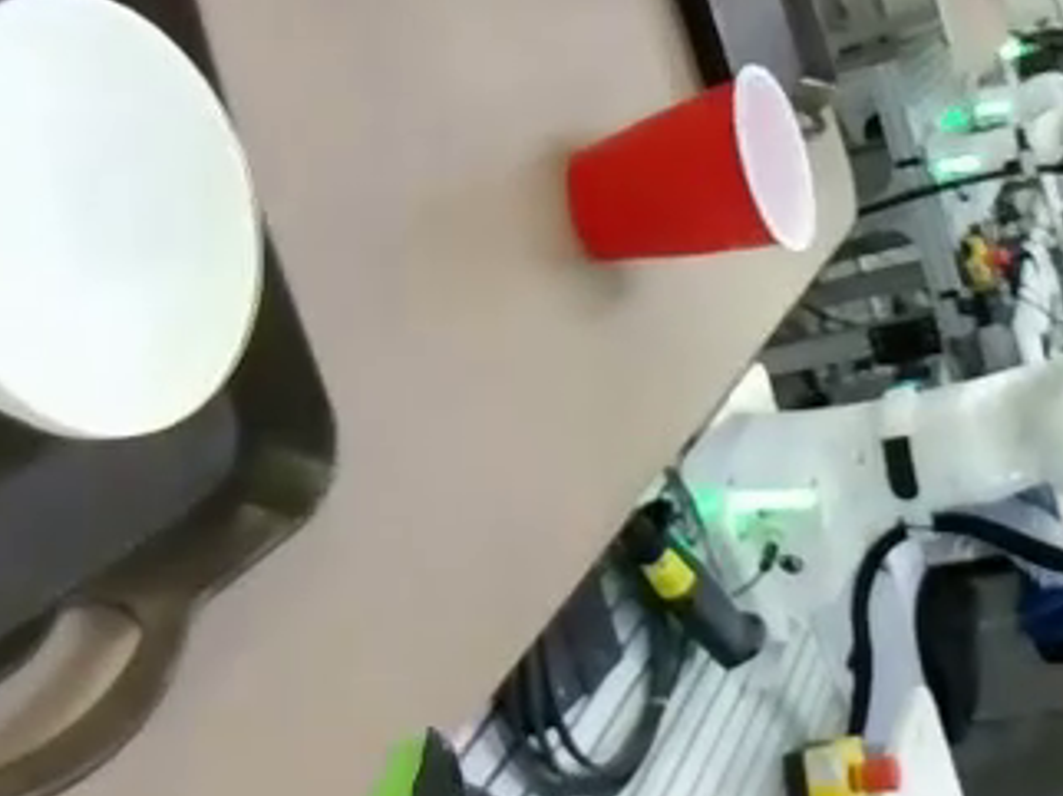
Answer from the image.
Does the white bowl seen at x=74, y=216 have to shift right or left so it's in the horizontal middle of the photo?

right

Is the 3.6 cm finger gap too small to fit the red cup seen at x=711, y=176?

Yes

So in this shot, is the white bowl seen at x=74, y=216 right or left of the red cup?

left

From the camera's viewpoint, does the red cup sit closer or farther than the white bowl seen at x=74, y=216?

farther

